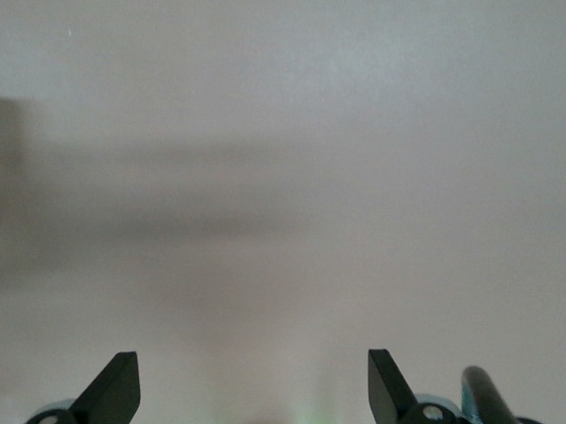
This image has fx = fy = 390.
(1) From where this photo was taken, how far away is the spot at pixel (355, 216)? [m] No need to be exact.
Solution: The range from the camera to the spot at pixel (355, 216) is 0.58 m.
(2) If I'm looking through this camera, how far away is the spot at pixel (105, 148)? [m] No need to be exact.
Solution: Along the camera's viewing axis, the spot at pixel (105, 148) is 0.56 m out.
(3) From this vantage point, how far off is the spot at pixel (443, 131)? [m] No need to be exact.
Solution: The distance between the camera and the spot at pixel (443, 131) comes out to 0.54 m.
